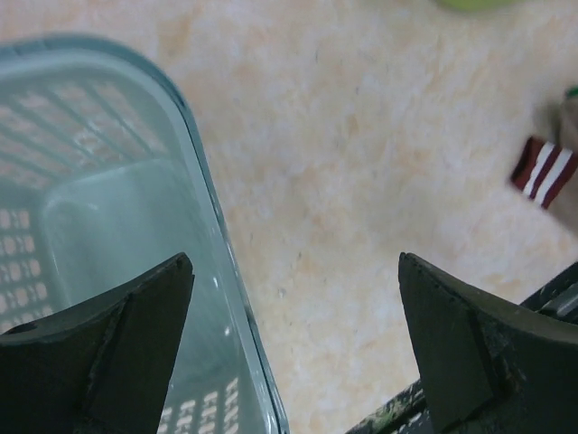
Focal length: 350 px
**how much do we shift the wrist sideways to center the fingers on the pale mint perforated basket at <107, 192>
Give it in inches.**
Left 7.4 inches

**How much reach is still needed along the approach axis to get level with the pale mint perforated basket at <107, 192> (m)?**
0.162 metres

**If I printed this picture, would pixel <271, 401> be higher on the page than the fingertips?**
No

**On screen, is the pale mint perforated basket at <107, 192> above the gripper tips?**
Yes

